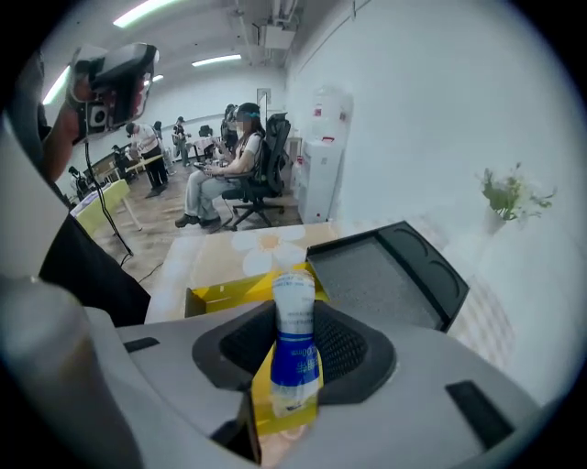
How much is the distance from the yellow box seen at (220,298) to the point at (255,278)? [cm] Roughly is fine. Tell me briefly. About 7 cm, straight-line.
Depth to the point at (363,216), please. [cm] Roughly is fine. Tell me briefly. It's 93 cm away.
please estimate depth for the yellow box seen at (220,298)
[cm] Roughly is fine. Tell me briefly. Its depth is about 20 cm.
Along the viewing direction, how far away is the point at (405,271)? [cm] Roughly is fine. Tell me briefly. 19 cm from the camera.
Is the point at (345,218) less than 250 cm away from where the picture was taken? Yes
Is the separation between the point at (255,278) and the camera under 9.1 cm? No
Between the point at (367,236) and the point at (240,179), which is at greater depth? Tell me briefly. The point at (240,179) is further.
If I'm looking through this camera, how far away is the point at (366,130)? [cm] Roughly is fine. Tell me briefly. I'd estimate 75 cm.
